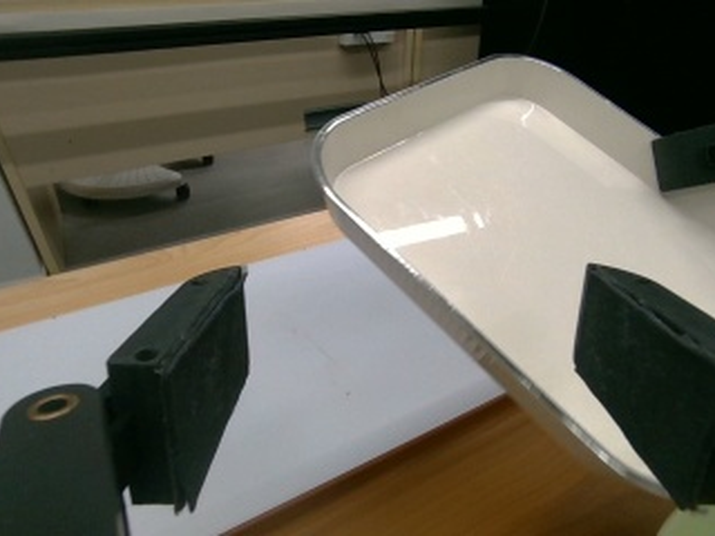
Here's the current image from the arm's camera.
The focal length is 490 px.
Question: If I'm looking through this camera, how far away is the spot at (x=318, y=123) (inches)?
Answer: It's roughly 58.2 in from the lens.

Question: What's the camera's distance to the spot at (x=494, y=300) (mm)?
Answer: About 179 mm from the camera.

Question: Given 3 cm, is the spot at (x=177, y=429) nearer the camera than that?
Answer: no

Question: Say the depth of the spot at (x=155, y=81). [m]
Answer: I'd say 1.209 m.

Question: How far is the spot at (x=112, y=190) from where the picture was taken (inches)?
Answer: It's 67.0 in away.

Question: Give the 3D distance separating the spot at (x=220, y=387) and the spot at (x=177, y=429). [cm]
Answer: Approximately 1.6 cm.

